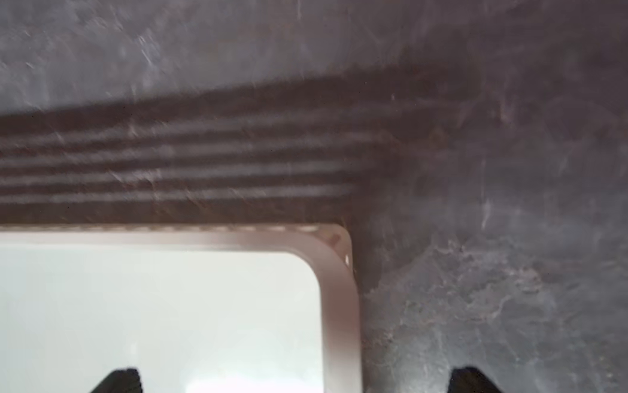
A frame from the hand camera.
Question: Camera distance of the surface at (x=618, y=127)?
Answer: 6.7 inches

Question: If you stretched a string from the surface at (x=403, y=168) straight to the surface at (x=391, y=248), how long would it be?
Answer: 1.4 inches

Question: How far back from the lens is the surface at (x=403, y=168)?
Answer: 7.5 inches

Question: Is the surface at (x=33, y=310) nearer to the camera than the surface at (x=422, y=13), or the other way round?
Answer: the surface at (x=422, y=13)

